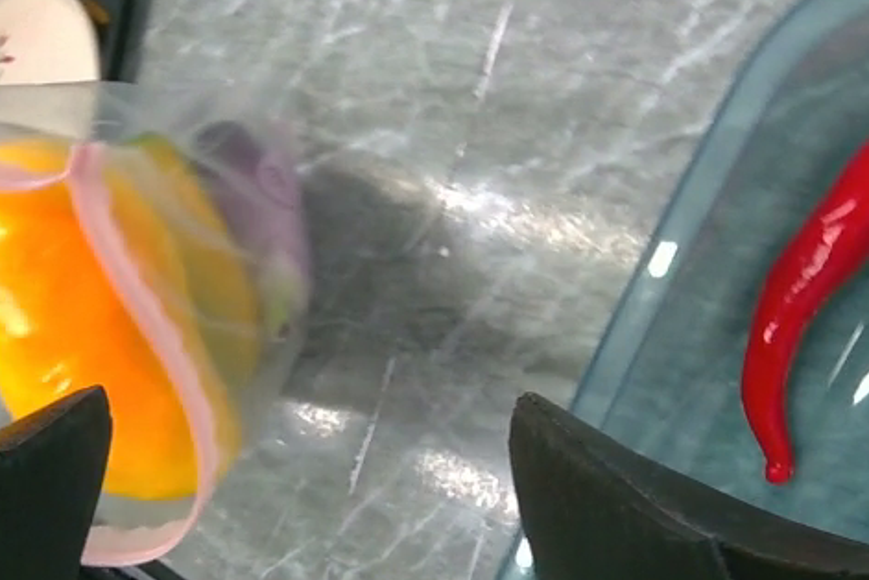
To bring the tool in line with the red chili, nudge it right.
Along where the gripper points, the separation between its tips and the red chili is 13.0 cm.
